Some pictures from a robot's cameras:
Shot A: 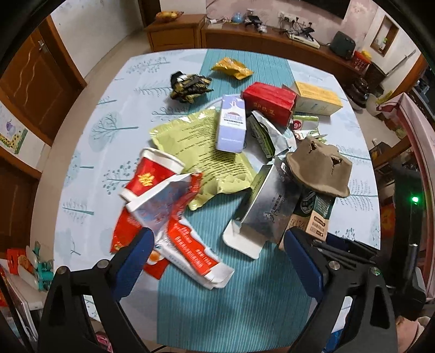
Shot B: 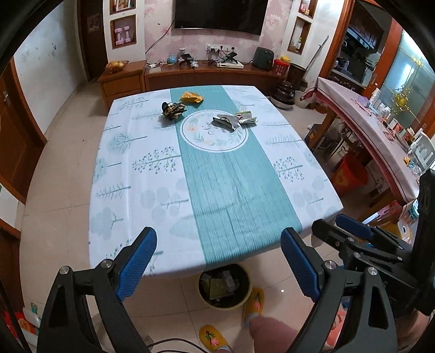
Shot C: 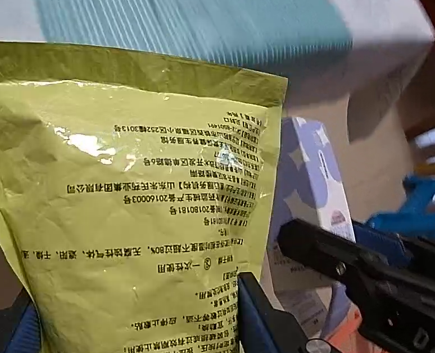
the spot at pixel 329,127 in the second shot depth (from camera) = 56 inches
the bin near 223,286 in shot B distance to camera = 26 inches
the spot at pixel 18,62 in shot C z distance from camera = 3 inches
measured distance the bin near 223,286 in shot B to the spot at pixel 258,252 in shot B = 19 inches
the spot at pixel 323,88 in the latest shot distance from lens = 13 inches
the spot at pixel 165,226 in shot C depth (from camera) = 4 inches
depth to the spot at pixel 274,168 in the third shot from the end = 8 inches
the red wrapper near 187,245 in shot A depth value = 7 inches
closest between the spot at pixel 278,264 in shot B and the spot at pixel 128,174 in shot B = the spot at pixel 128,174 in shot B
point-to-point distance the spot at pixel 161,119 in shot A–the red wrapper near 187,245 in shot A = 8 inches
